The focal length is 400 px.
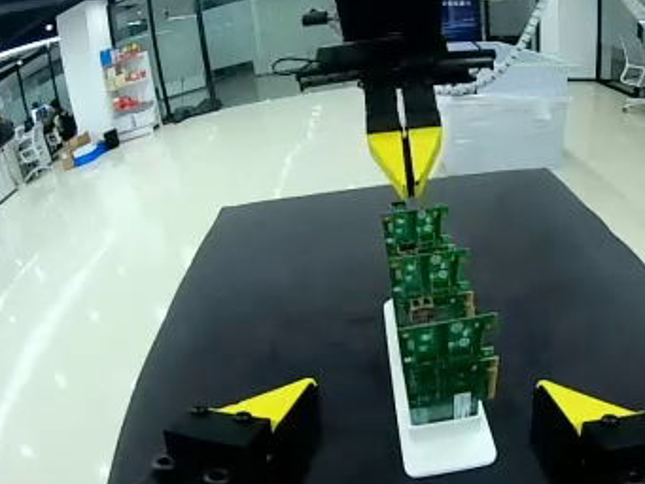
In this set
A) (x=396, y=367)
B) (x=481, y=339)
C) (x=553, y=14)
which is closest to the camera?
(x=481, y=339)

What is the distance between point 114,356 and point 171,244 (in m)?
0.941

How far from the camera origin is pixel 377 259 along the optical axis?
1.878 feet

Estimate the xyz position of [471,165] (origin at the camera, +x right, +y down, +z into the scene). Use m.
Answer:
(0.946, -0.500, 2.398)

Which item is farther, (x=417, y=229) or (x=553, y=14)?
(x=553, y=14)

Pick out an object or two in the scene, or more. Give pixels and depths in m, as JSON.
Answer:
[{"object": "boards", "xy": [439, 328], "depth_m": 0.239}]

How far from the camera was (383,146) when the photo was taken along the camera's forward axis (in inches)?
8.90

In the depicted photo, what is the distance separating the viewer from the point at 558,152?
2308 mm

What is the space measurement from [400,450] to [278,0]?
19.154 feet

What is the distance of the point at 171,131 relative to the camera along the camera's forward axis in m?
5.428

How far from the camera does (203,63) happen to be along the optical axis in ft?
17.459

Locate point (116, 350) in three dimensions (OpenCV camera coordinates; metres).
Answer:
(-1.056, 0.513, 1.739)

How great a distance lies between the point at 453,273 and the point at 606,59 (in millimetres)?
5909

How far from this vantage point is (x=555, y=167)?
236.0 cm

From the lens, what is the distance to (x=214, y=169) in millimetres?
3505

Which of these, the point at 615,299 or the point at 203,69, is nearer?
the point at 615,299

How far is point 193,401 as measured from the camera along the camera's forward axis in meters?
0.408

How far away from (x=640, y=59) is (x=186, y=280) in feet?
16.257
